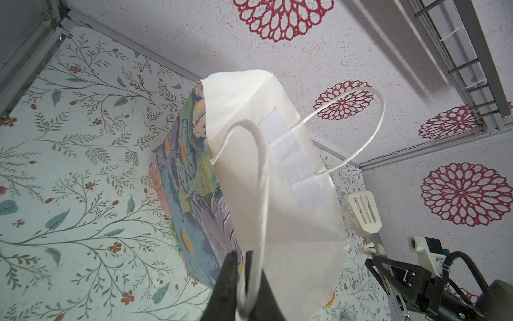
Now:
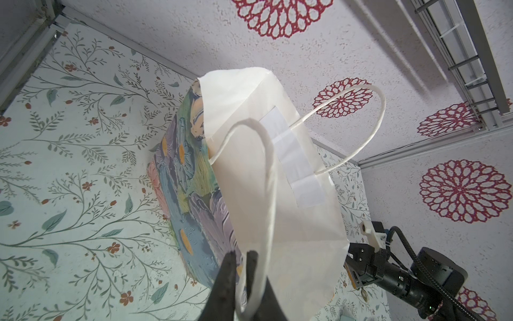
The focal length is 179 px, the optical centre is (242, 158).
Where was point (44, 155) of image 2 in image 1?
[48, 155]
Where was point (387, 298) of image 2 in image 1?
[388, 301]
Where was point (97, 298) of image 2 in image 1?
[99, 297]
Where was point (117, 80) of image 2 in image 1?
[121, 82]
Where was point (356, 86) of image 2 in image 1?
[357, 88]
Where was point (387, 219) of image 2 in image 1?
[388, 221]
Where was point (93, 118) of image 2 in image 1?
[97, 118]
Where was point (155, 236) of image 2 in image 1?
[157, 236]
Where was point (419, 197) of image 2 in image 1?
[420, 200]
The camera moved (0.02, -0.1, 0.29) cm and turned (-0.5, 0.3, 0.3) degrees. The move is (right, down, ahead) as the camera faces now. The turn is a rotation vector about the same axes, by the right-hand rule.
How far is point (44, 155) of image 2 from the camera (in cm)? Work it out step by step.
Same point in image 1: (48, 155)
Lens distortion: small
With the camera's turn undone = (48, 155) rotated by (0.5, -0.3, -0.3) degrees = (46, 154)
Parallax in x = 46 − 44 = 2 px, too small to triangulate
Depth by eye ≈ 28.3 cm
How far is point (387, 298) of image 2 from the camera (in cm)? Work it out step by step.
Same point in image 1: (388, 301)
Lens distortion: small, but non-square pixels can throw off triangulation
Depth by eye ≈ 68.3 cm
